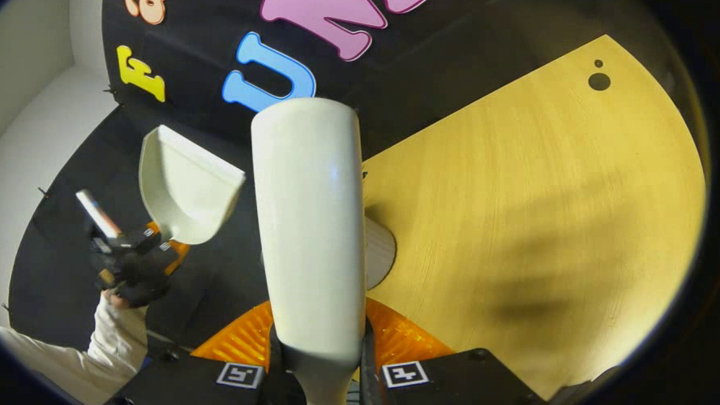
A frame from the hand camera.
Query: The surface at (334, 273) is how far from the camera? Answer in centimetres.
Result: In camera coordinates, the surface at (334, 273) has a depth of 8 cm.
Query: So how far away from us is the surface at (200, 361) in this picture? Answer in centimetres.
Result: The surface at (200, 361) appears at a camera distance of 6 cm.
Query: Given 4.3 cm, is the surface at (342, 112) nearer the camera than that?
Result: No
